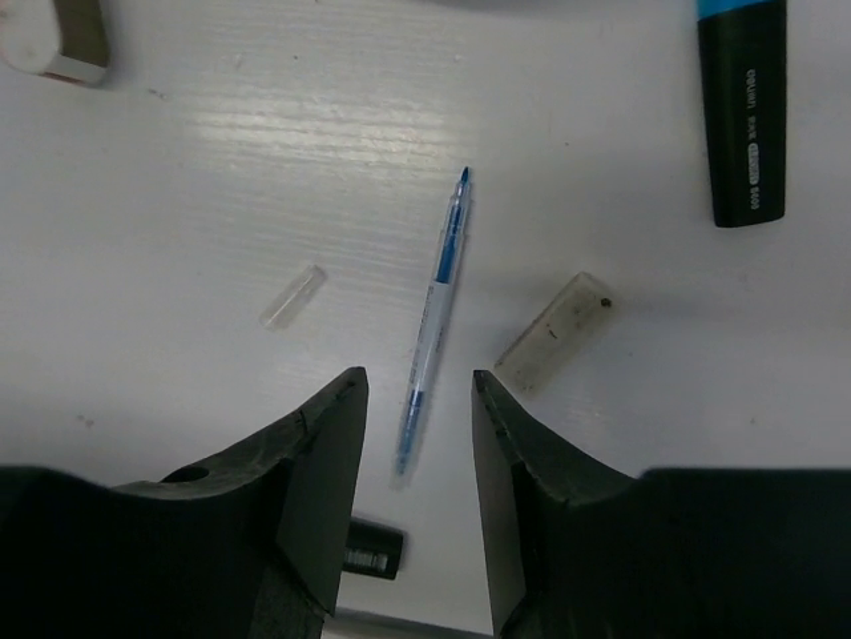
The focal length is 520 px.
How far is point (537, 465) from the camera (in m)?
0.081
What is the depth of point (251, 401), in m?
0.242
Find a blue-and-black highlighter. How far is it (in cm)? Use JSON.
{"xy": [746, 112], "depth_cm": 17.7}
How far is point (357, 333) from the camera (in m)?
0.228
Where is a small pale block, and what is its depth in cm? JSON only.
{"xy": [553, 332], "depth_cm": 20.8}
